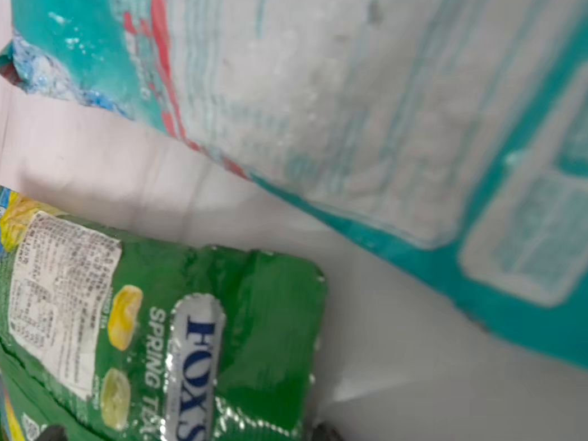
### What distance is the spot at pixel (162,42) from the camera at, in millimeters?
71

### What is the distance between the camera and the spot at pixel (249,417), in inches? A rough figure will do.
4

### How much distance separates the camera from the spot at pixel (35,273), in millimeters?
115

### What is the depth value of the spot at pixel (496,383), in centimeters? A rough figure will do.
8

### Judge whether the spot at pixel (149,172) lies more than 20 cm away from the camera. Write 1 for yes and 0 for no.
0

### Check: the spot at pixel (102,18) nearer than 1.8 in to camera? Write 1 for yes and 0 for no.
0

